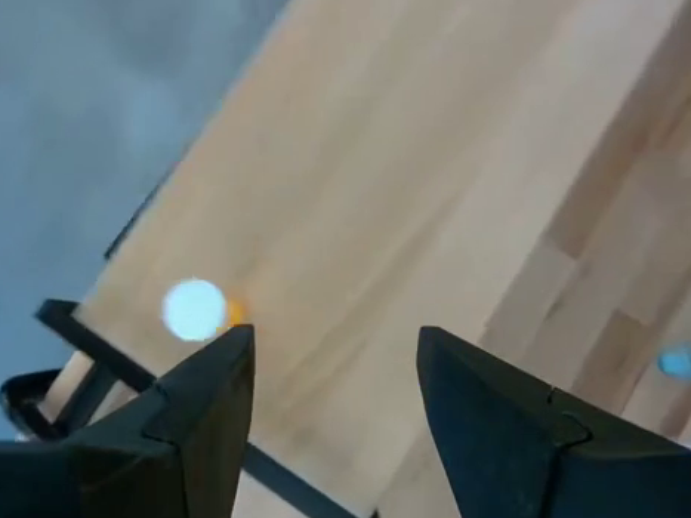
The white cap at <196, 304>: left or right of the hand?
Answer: Pretty sure it's left.
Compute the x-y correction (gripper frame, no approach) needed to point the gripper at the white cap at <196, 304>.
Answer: You'd move 5.6 cm left and 3.0 cm down.
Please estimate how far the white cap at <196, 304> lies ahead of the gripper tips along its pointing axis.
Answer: 9.2 cm.
